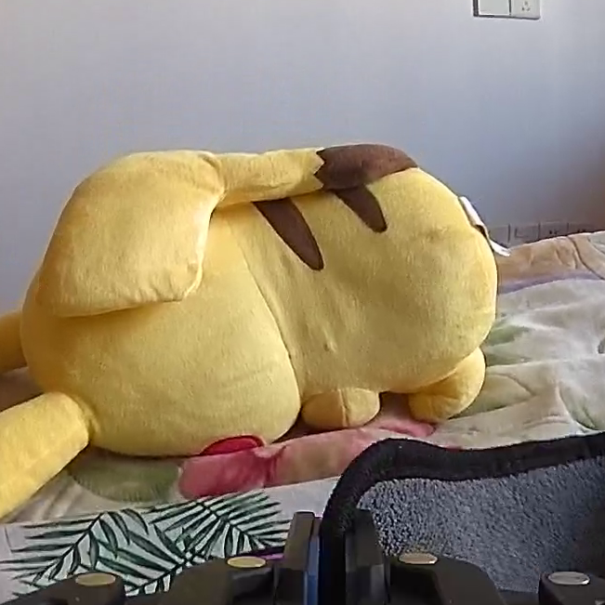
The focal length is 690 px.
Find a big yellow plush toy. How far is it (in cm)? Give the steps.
Pixel: (203, 296)
Endpoints: (130, 155), (201, 450)
Size in the image = sqrt((201 - 130)^2 + (450 - 155)^2) = 303 px
Real size ≈ 22.4 cm
Distance = focal length * real size / size in the image = 690 * 22.4 / 303 = 51.0 cm
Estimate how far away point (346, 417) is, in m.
0.536
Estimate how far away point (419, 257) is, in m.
0.517
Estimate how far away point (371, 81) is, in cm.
142.2
